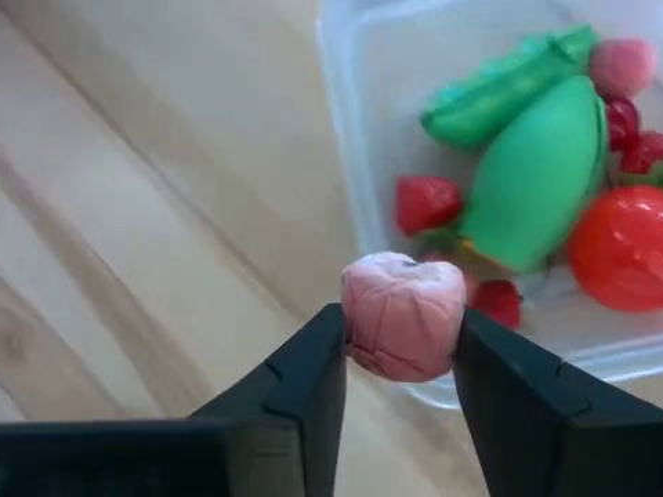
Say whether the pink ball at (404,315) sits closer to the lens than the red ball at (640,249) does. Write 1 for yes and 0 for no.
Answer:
1
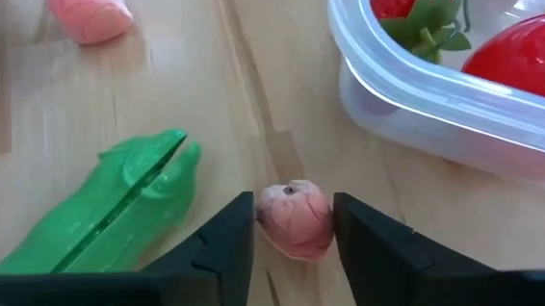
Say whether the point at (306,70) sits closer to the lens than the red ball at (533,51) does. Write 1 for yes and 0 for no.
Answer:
0
